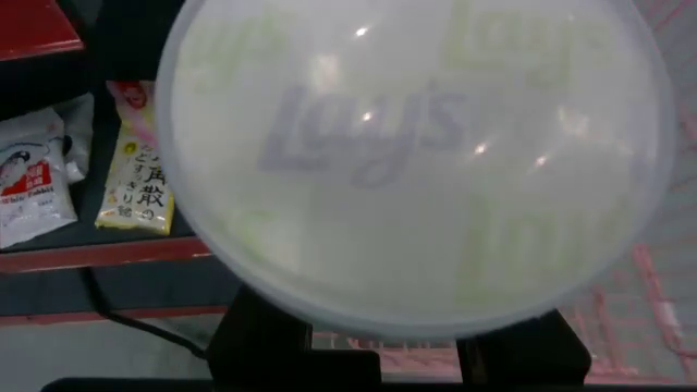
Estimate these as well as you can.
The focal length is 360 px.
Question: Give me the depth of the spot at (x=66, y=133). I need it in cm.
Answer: About 62.4 cm.

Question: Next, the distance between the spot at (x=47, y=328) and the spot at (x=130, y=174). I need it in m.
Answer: I'd say 0.798 m.

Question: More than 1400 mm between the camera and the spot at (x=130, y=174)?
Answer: no

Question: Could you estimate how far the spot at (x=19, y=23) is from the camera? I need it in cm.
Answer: Looks like 17.7 cm.

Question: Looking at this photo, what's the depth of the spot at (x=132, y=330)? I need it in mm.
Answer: Estimated at 1006 mm.

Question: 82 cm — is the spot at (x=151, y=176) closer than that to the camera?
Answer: yes

